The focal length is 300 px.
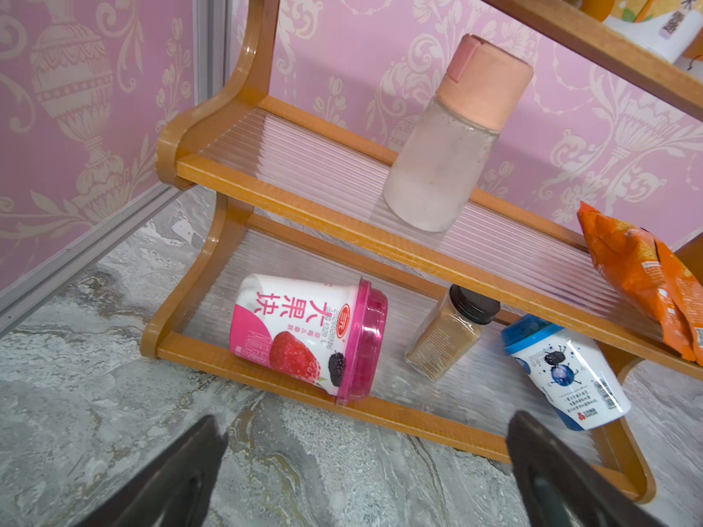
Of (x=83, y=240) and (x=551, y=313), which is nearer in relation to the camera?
(x=551, y=313)

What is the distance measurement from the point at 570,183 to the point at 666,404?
34.7cm

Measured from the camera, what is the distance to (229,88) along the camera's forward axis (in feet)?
0.74

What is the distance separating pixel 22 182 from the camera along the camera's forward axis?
0.916 ft

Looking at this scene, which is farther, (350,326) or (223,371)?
(223,371)

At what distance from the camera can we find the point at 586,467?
0.07 metres

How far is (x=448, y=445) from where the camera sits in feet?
0.87

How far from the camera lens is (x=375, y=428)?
0.900 feet

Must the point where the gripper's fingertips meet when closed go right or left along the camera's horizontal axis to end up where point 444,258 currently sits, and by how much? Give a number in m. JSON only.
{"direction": "right", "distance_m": 0.060}

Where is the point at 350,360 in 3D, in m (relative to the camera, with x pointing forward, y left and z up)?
(0.215, 0.000, -0.065)

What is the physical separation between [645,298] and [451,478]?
213mm

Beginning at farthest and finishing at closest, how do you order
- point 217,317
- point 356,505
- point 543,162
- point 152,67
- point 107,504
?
point 543,162 > point 152,67 > point 217,317 > point 356,505 > point 107,504

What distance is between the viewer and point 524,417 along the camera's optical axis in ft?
0.28

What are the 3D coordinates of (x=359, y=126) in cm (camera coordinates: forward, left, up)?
(47.7, -1.4, 20.9)

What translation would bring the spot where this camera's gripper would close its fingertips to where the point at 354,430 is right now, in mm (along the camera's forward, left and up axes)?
(172, 1, -91)

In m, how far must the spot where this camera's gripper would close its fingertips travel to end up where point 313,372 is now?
0.14

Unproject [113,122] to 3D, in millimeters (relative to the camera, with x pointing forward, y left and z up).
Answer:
(346, 268, 150)

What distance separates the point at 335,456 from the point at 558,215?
49.5 centimetres

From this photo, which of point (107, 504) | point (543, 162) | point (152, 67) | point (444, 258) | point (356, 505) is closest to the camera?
point (107, 504)

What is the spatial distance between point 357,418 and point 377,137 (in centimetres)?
39.1

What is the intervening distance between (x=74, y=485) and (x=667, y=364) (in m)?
0.42

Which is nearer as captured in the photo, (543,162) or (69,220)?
(69,220)

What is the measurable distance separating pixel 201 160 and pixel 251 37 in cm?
10.9

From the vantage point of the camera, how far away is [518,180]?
47.1cm

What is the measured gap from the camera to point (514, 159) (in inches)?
17.86

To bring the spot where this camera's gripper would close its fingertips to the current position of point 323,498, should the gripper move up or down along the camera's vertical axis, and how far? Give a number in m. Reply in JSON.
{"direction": "down", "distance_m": 0.118}

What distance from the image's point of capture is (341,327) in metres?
0.22
